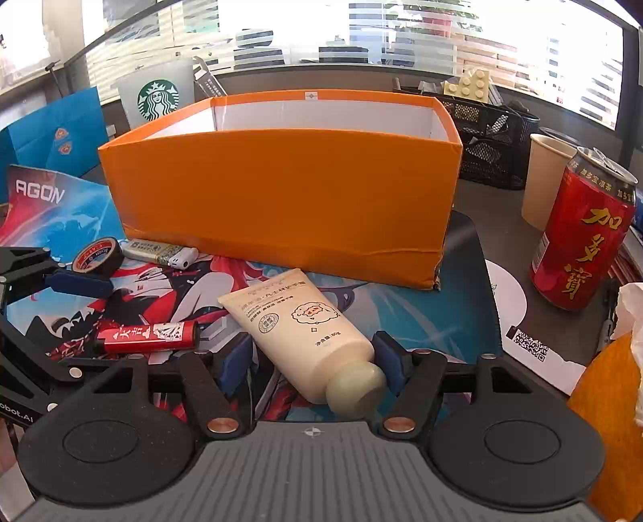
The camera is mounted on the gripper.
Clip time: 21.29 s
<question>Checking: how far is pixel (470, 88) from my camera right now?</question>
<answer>About 0.347 meters.</answer>
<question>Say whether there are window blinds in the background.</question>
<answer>Yes, there are blinds across the windows at the back.</answer>
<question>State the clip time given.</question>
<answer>21.29 s</answer>
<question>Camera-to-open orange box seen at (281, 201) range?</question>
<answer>About 0.187 meters.</answer>
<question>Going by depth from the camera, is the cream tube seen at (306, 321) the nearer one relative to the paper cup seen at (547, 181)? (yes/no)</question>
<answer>yes</answer>
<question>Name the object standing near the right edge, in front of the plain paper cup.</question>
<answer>It is a red drink can with gold Chinese characters.</answer>
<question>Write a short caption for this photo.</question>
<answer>Gripper above a cluttered desk</answer>
